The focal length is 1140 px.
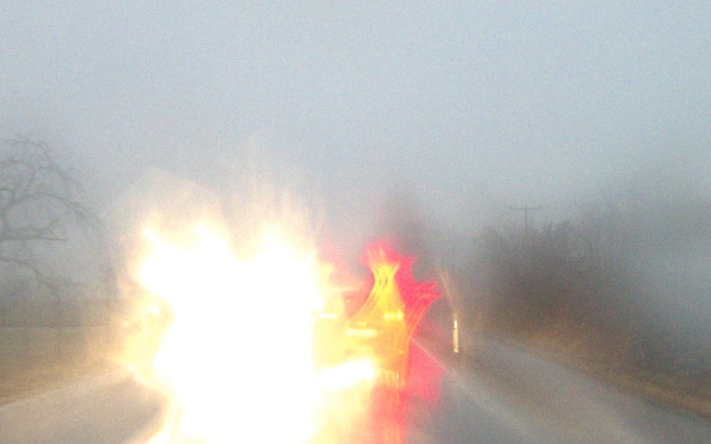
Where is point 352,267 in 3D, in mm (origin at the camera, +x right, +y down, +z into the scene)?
(-51, 710, 18825)

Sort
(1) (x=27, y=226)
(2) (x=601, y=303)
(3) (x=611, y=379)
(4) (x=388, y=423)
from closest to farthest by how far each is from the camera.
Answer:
(4) (x=388, y=423) < (3) (x=611, y=379) < (2) (x=601, y=303) < (1) (x=27, y=226)

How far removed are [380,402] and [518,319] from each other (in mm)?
29572

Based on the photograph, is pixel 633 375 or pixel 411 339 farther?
pixel 633 375

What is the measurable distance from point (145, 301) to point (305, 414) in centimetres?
1359

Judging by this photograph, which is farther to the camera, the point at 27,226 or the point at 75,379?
the point at 27,226

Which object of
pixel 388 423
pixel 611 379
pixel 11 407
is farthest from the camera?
pixel 611 379

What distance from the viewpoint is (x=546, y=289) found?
145 ft

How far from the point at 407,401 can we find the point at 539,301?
26396mm

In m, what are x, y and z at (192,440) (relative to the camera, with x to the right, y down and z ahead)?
(-1.61, 2.06, 11.22)

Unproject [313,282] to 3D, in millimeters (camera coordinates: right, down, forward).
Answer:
(-691, 953, 18798)

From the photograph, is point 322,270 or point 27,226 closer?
point 322,270

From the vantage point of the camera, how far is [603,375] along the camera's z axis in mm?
23883

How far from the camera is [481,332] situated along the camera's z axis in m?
31.1

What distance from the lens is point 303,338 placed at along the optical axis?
18752 mm

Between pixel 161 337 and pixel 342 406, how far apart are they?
13458mm

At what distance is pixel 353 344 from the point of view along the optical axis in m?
18.7

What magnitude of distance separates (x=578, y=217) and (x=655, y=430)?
40.8m

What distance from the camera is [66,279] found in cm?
4561

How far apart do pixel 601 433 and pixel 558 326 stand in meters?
21.4

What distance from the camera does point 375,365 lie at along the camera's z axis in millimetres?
18727

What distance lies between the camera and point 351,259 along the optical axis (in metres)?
18.9

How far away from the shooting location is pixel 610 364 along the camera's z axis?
28.0 metres
